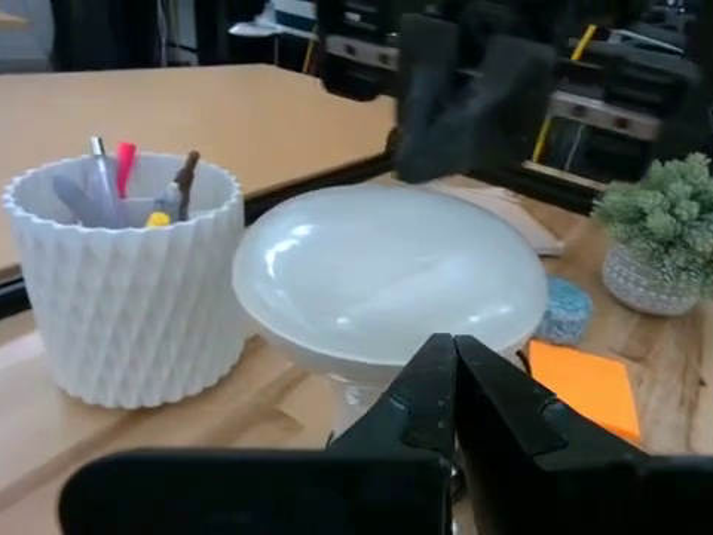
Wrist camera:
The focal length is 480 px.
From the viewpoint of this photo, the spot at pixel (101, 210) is 295 mm away.
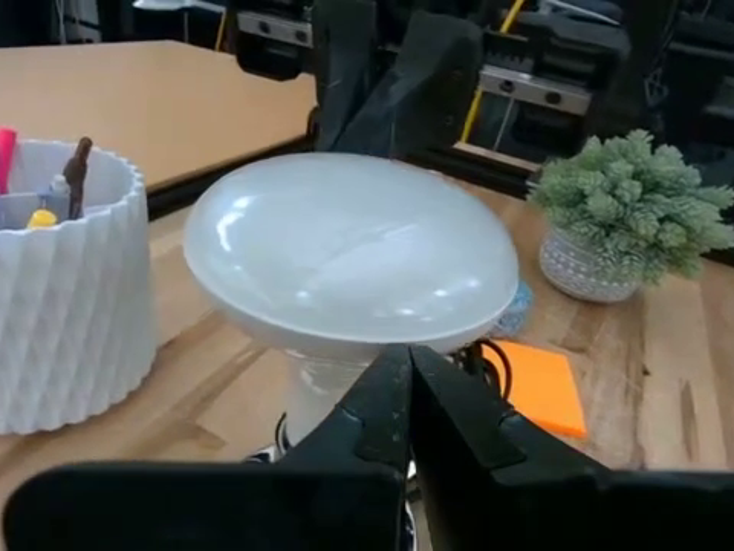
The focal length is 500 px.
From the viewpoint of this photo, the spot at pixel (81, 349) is 235 mm away.
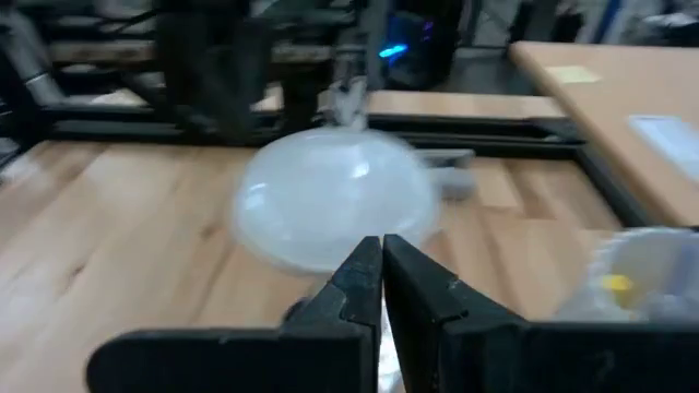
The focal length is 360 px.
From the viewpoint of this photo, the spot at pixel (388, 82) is 2121 mm away.
